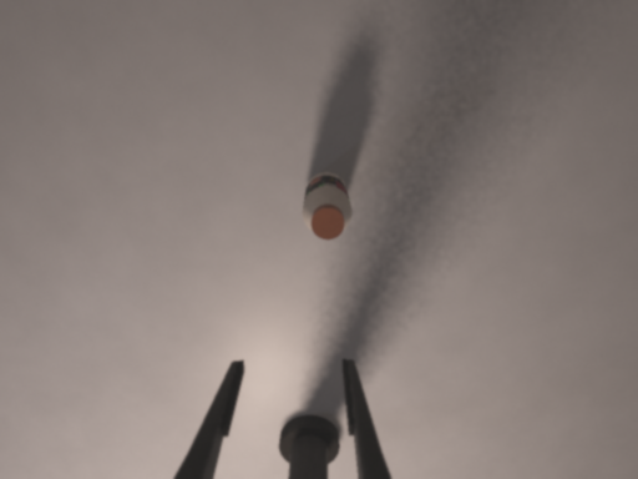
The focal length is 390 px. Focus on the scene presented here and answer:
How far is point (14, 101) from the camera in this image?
16.02 inches

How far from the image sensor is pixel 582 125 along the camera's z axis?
0.414m

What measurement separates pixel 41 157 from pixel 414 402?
1.855 ft

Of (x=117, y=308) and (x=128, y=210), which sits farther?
(x=117, y=308)

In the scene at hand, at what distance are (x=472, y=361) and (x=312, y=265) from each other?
263 mm

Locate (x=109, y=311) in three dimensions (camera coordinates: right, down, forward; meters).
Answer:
(-0.273, 0.093, 0.501)

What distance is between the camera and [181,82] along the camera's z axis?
0.400m

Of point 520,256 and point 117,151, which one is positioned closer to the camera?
point 117,151

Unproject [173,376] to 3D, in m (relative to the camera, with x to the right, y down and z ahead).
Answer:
(-0.203, 0.191, 0.539)

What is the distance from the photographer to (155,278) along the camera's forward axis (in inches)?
19.02

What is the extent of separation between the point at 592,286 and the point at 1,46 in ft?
2.350

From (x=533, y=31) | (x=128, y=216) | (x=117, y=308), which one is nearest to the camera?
(x=533, y=31)

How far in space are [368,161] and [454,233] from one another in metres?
0.137

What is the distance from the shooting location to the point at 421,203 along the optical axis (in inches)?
17.58

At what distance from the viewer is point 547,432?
1.888 ft

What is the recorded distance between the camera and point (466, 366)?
53.1 cm

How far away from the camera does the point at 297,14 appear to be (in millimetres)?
377

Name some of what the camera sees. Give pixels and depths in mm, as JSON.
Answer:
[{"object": "bottle", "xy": [327, 206], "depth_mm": 341}]
